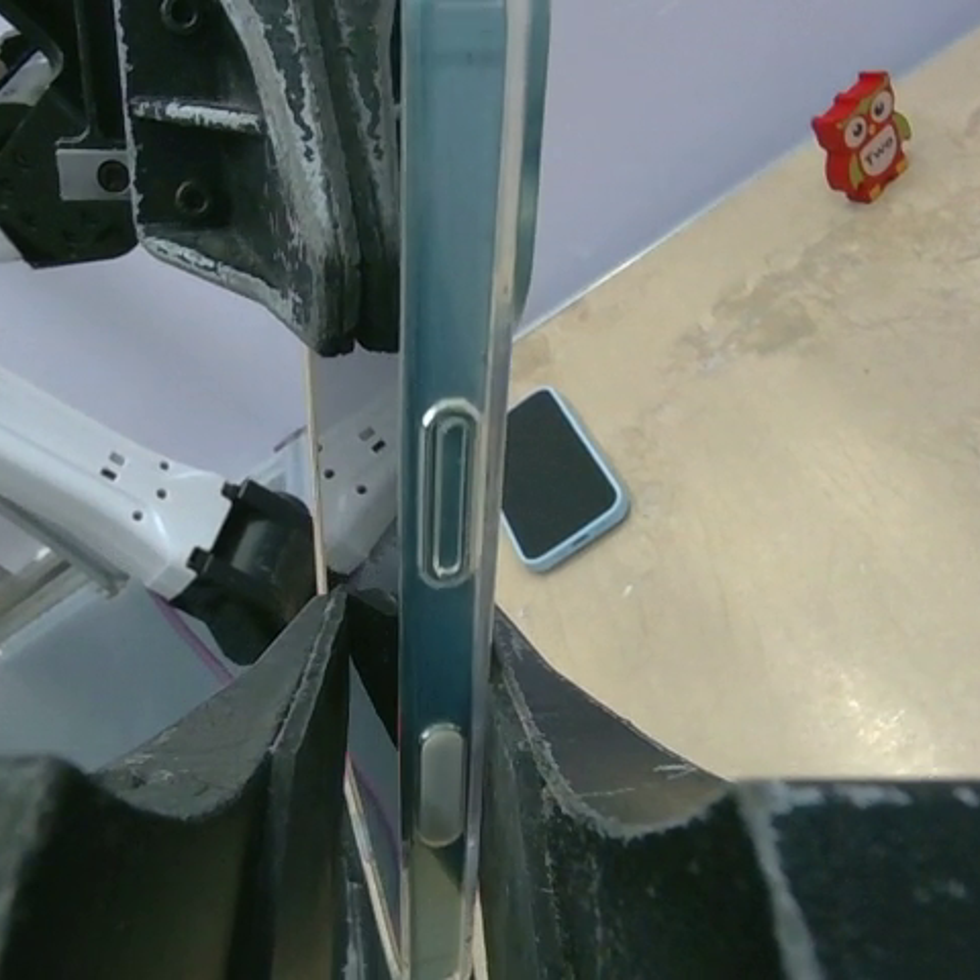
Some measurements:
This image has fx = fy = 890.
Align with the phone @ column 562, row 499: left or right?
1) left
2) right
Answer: 2
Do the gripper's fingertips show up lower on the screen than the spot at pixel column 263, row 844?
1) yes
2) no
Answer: 2
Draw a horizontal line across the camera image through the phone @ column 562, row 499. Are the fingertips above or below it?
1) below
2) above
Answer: 1
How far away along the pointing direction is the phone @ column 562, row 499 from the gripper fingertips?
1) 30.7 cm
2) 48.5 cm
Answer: 1
